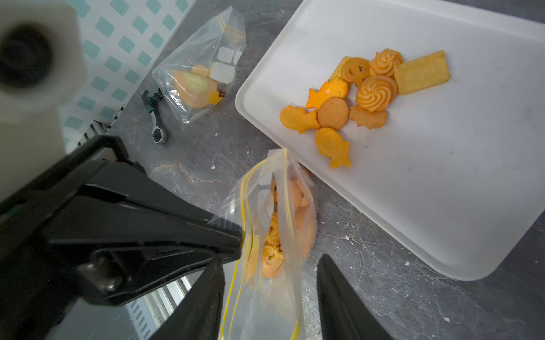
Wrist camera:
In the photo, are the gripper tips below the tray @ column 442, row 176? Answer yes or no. yes
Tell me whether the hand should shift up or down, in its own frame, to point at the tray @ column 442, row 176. down
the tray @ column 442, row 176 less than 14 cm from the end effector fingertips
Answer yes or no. no
